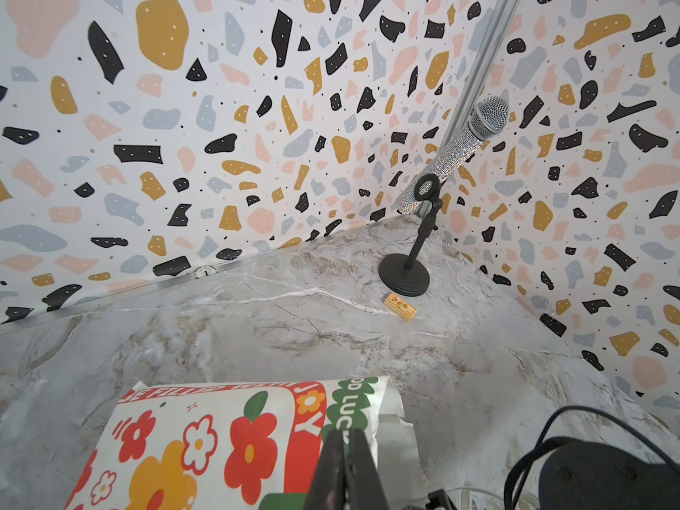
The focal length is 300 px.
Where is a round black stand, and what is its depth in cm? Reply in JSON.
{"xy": [406, 281], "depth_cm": 62.4}
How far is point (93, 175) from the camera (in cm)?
37.8
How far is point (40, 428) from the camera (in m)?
0.336
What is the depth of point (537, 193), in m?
0.664
